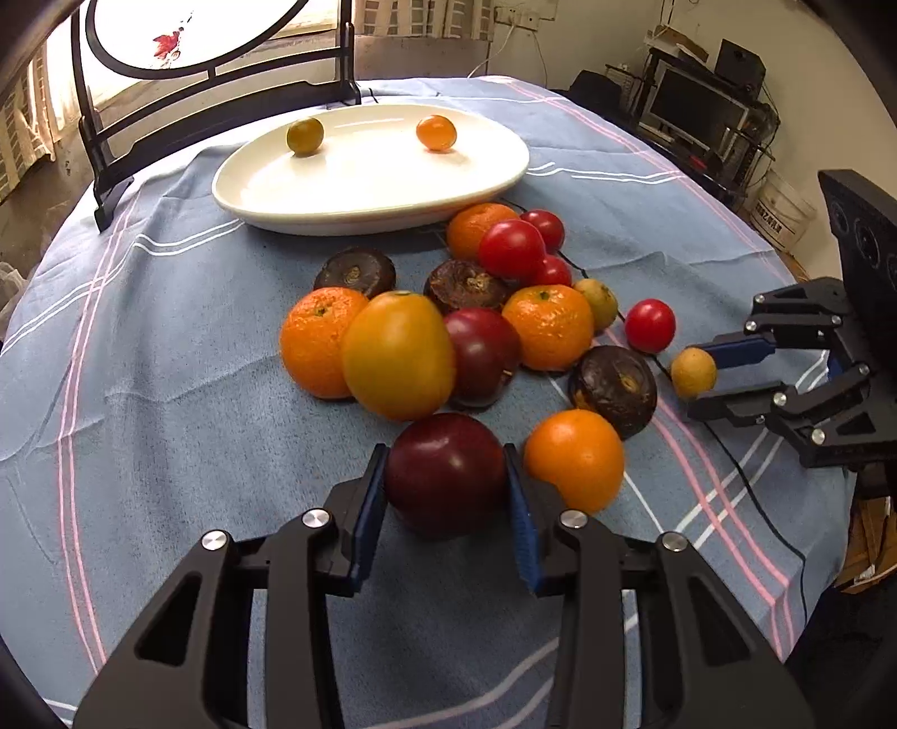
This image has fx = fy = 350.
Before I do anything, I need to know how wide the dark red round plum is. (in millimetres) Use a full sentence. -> From the image, the width of the dark red round plum is estimated at 36 mm.
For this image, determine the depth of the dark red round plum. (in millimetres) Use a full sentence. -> The camera sees the dark red round plum at a depth of 91 mm.
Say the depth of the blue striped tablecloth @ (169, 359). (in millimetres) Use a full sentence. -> The blue striped tablecloth sits 138 mm from the camera.
